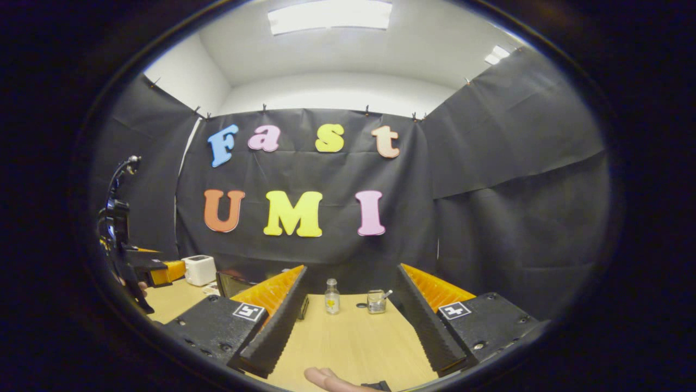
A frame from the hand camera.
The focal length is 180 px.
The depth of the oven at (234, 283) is 54.1 cm.
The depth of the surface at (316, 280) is 91.6 cm.
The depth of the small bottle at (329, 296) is 59.3 cm.
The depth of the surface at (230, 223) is 90.2 cm.
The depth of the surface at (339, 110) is 119.9 cm.
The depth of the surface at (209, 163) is 93.2 cm.
